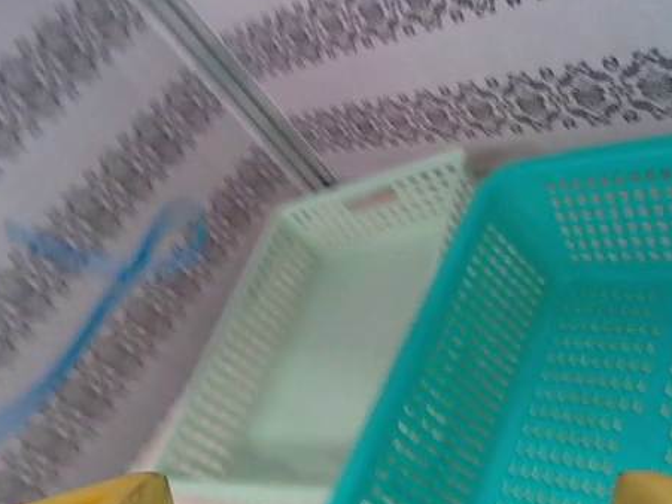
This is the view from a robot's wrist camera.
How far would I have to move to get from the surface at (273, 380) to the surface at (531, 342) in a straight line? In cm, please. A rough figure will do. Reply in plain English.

Around 29 cm.

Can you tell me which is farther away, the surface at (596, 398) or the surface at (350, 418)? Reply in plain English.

That would be the surface at (350, 418).

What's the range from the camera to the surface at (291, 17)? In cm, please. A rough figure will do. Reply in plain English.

Roughly 65 cm.

